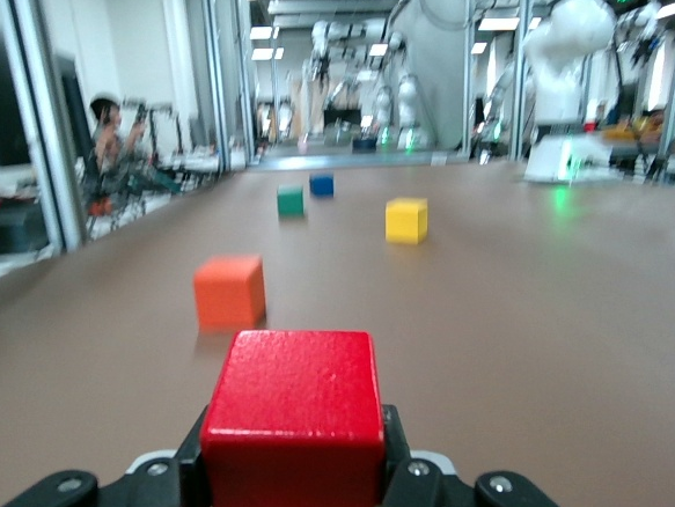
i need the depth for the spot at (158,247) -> It's about 671 mm away.
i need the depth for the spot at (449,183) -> It's about 1230 mm away.
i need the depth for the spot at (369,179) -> It's about 1382 mm away.
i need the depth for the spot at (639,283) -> It's about 459 mm away.
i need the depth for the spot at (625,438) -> It's about 237 mm away.
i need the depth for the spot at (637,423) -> It's about 249 mm away.
